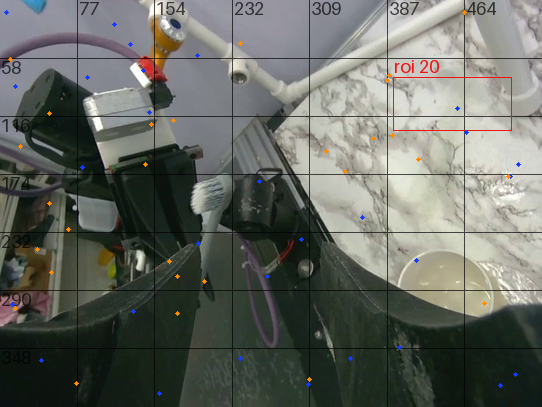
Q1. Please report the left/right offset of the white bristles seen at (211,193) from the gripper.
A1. For the white bristles seen at (211,193): 2.1 centimetres to the left.

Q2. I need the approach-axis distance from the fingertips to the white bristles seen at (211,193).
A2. It's 1.6 centimetres.

